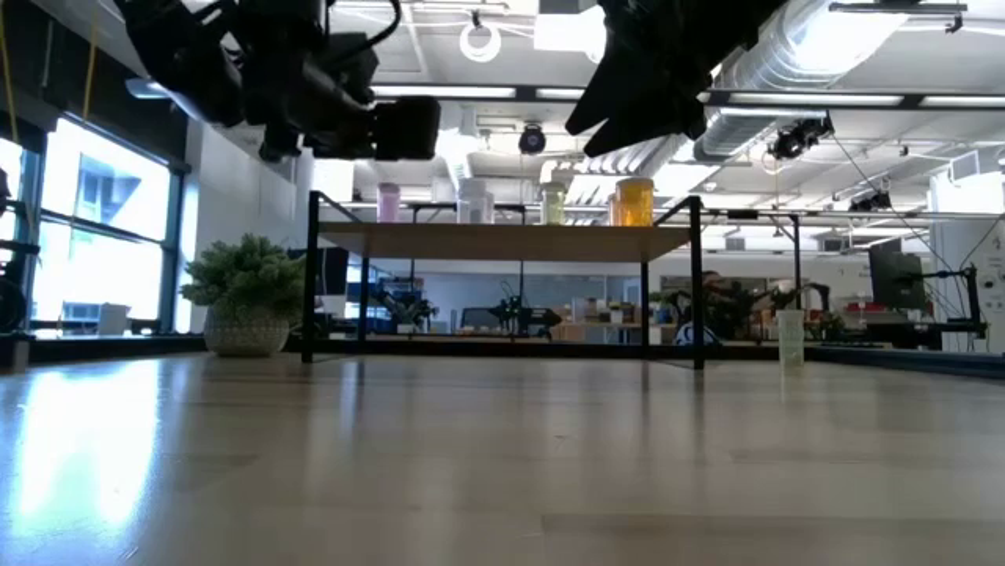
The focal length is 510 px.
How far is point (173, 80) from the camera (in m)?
0.389
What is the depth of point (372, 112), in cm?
51.7
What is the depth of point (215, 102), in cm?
41.3
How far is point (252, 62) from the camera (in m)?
0.400
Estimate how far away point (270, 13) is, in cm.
40.6
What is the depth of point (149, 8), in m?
0.393
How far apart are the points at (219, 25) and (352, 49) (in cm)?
13.0
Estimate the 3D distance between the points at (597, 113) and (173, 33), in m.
0.319
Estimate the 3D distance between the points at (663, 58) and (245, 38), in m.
0.328
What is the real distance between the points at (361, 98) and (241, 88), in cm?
10.8
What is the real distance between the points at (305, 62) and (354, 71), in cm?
8.0
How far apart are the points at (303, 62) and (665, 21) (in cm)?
27.5
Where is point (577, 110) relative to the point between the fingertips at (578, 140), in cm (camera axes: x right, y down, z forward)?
-0.5, -1.5, -2.6
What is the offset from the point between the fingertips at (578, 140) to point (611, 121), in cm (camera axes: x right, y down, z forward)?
3.0, -2.0, 1.4
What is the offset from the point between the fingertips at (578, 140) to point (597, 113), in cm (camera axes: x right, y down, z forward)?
0.8, -1.0, -3.6
